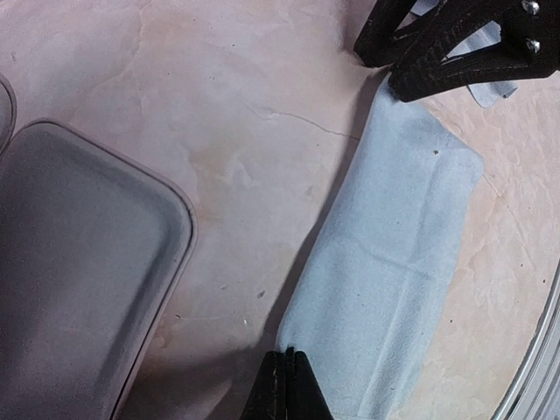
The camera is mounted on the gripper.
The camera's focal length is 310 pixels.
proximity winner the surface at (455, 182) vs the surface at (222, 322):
The surface at (222, 322)
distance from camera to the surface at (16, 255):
7.4 centimeters
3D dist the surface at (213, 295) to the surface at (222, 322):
0.9 centimeters
